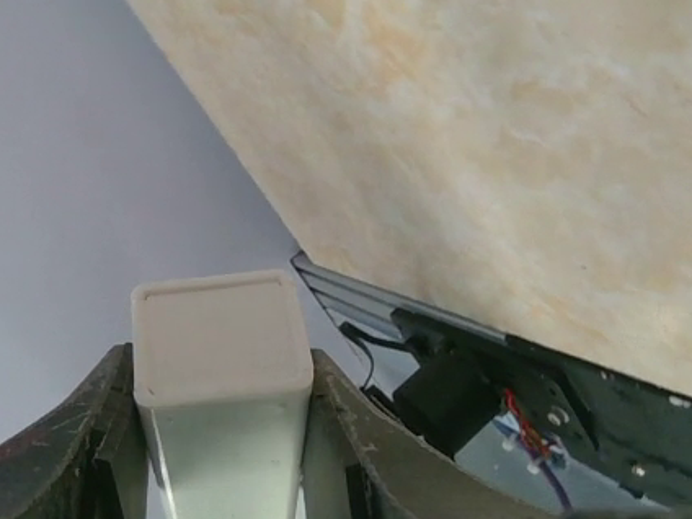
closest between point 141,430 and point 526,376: Point 141,430.
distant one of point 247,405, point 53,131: Point 53,131.
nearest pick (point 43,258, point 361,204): Point 361,204.
